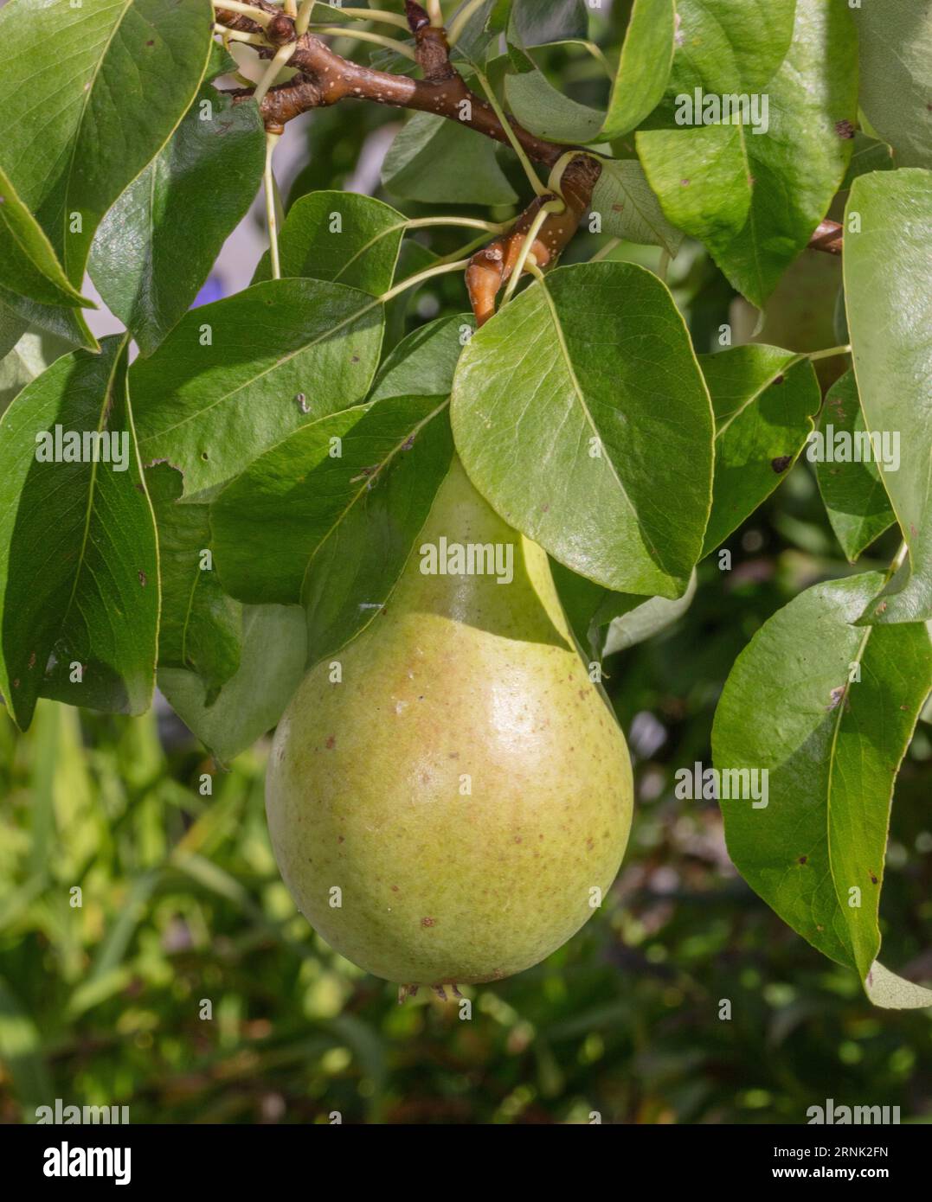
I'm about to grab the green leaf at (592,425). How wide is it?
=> 4.6 cm.
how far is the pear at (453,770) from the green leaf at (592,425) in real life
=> 7.4 cm.
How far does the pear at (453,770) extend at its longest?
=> 10.5 cm.
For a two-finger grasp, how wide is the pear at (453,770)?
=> 7.3 cm.
